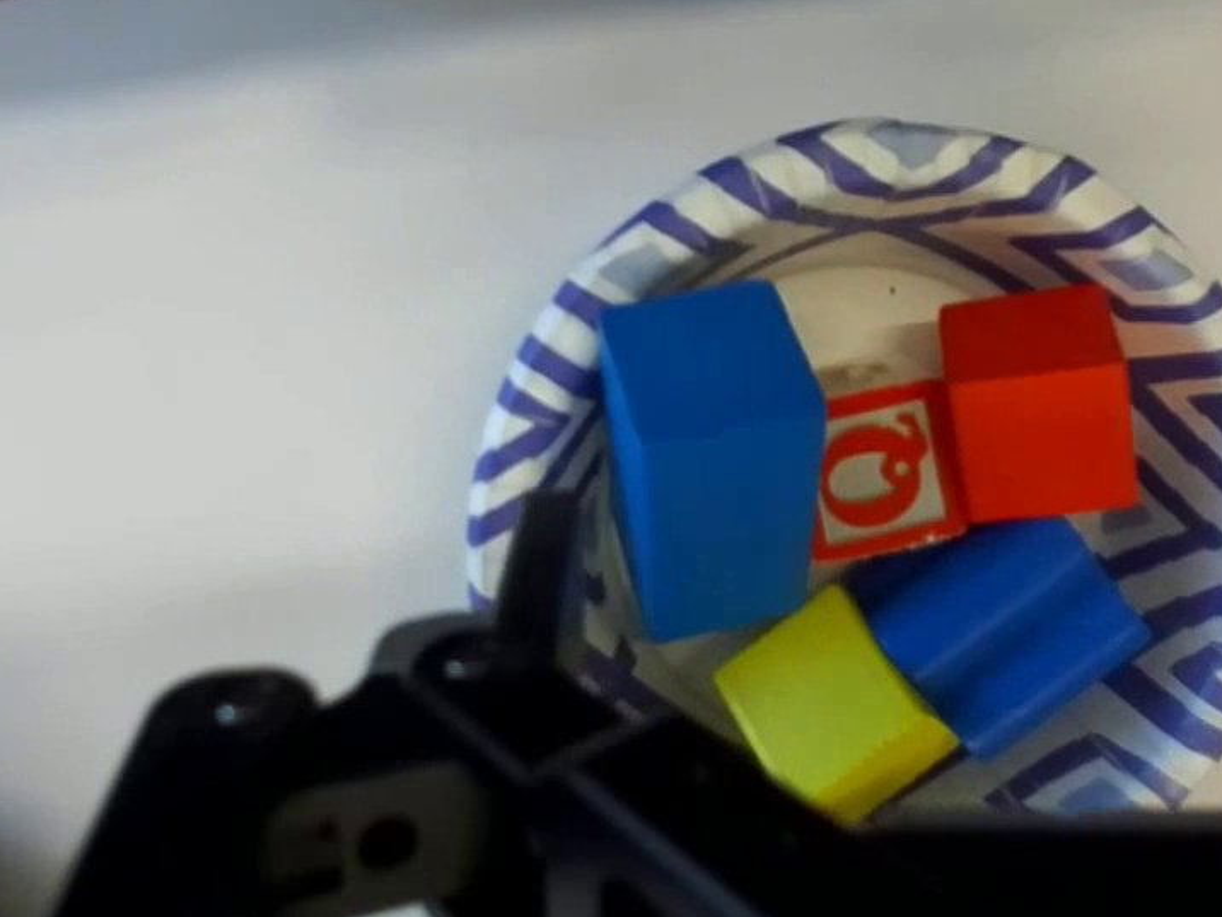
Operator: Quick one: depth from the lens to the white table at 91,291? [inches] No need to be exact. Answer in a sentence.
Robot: The white table at 91,291 lies at roughly 9 in from the camera.
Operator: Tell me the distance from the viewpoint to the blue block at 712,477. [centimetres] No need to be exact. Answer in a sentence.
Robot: The range from the camera to the blue block at 712,477 is 21 cm.
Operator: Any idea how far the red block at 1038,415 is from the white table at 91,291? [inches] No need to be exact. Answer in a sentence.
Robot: Between the red block at 1038,415 and the white table at 91,291, the distance is 7 in.
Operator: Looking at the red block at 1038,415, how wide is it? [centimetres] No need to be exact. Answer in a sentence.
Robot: The red block at 1038,415 is roughly 3 cm across.
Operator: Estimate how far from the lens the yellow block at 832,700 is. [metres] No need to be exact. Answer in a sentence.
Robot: Relative to the camera, the yellow block at 832,700 sits at a depth of 0.24 m.
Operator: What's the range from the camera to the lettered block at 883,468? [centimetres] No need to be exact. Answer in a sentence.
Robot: The lettered block at 883,468 lies at roughly 24 cm from the camera.
